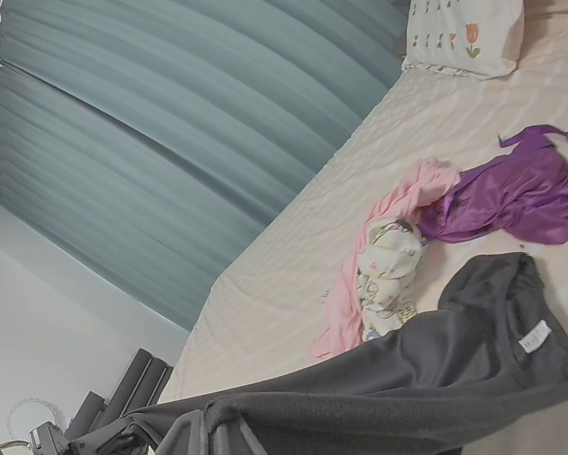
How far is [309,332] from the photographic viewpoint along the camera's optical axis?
1.995 ft

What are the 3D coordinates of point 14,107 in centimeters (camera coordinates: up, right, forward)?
(111.7, -209.7, 154.3)

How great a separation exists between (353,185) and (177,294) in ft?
7.200

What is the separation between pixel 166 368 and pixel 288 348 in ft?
7.954

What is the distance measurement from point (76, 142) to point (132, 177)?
1.794 feet

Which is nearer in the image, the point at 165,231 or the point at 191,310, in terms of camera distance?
the point at 165,231

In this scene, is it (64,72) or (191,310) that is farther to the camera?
(191,310)

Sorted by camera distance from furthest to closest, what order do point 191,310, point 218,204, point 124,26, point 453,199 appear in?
point 191,310
point 218,204
point 124,26
point 453,199

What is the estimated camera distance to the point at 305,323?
0.651m

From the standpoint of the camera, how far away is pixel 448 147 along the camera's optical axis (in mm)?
592

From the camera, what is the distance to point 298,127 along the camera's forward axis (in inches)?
63.16

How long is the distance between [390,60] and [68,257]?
10.563 feet

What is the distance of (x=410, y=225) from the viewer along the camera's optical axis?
45.5cm

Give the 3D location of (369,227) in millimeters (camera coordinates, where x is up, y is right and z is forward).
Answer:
(2, 141, 473)

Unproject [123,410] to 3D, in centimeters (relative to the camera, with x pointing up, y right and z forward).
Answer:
(-163.9, -136.1, 187.5)

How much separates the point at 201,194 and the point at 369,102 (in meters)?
1.192

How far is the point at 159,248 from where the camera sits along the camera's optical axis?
2233 millimetres

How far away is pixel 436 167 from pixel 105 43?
1867 millimetres

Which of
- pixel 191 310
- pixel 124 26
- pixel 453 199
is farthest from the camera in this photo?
pixel 191 310

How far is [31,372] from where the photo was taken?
1.705 m

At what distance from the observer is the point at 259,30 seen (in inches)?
52.43

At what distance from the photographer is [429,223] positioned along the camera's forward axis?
1.571ft

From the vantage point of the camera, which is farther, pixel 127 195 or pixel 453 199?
pixel 127 195
